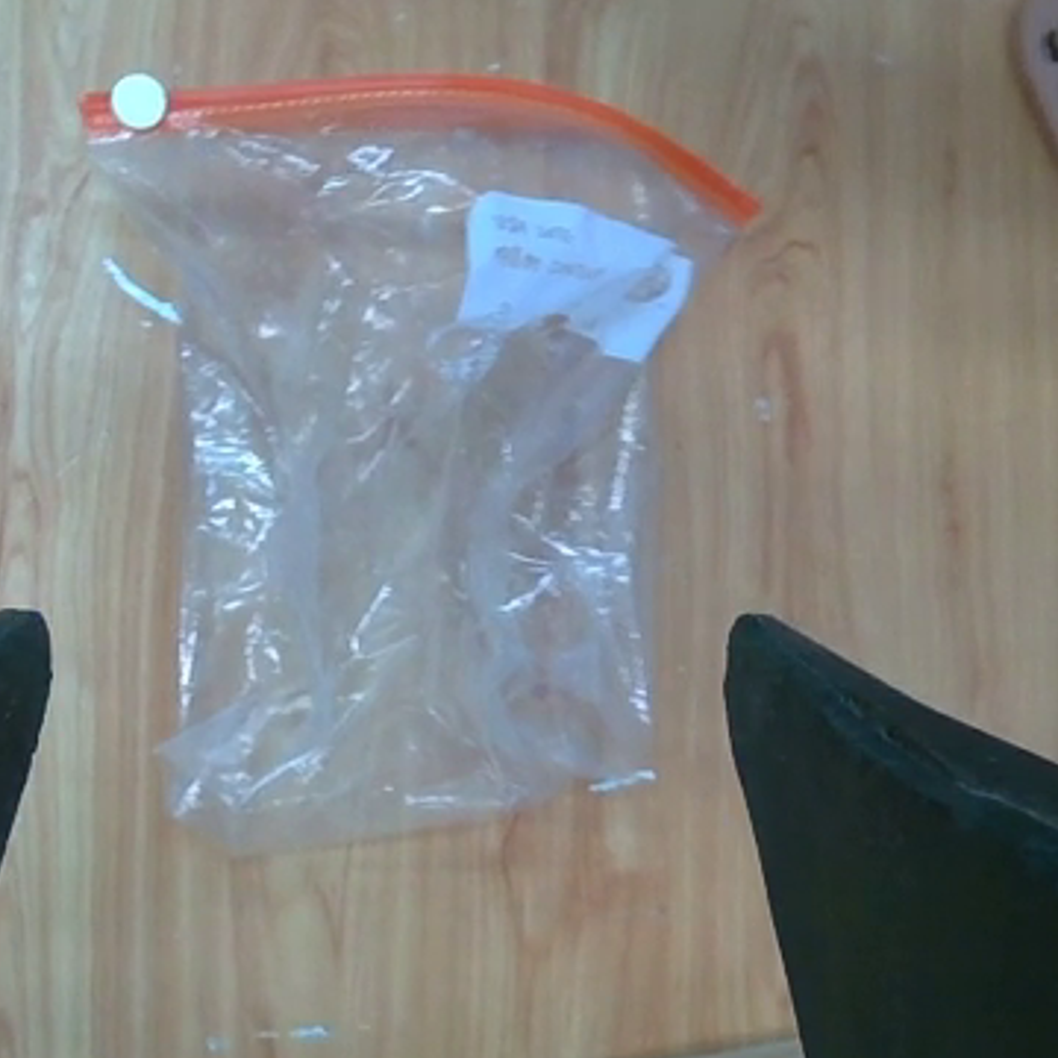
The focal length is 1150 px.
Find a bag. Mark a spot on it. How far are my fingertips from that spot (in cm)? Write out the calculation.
Where the fingertips would meet: at (382, 646), depth ~ 14.9 cm
Bag: at (436, 268), depth ~ 39.0 cm
Ahead = object depth - fingertip depth = 39.0 - 14.9 = 24.1 cm
Right of the fingertips ~ 0.8 cm
Down from the fingertips ~ -9.7 cm
Straight-line distance = sqrt(ahead**2 + right**2 + down**2) = sqrt(24.1**2 + 0.8**2 + (-9.7)**2) = 26.0 cm
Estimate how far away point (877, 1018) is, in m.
0.10
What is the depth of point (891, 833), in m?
0.10
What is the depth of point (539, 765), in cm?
39.8
